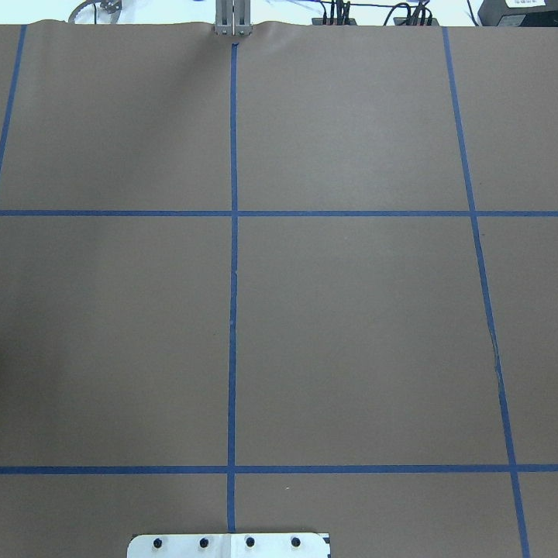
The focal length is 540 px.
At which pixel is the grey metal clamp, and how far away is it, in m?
(112, 8), 1.174 m
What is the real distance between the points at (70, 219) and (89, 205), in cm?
3.9
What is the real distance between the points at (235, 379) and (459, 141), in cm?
57.5
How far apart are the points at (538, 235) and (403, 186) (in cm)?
23.2
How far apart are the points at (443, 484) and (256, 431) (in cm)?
27.1
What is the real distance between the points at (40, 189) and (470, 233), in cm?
71.7
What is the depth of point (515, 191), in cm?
92.4
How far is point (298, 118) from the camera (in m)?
0.97
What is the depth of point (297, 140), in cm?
95.5
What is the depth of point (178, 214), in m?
0.90
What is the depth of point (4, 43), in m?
1.02
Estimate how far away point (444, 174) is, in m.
0.93
